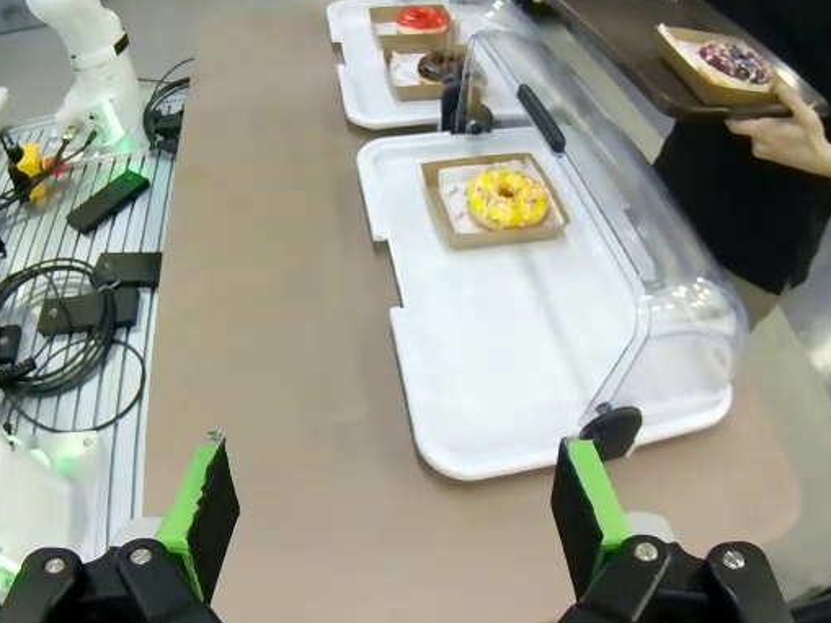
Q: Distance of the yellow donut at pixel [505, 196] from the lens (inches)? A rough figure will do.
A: 26 in
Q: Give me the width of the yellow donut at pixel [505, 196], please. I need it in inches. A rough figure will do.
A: 4 in
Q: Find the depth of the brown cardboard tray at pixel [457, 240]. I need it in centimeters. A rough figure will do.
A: 63 cm
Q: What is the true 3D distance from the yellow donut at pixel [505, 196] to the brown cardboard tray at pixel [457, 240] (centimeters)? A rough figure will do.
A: 9 cm
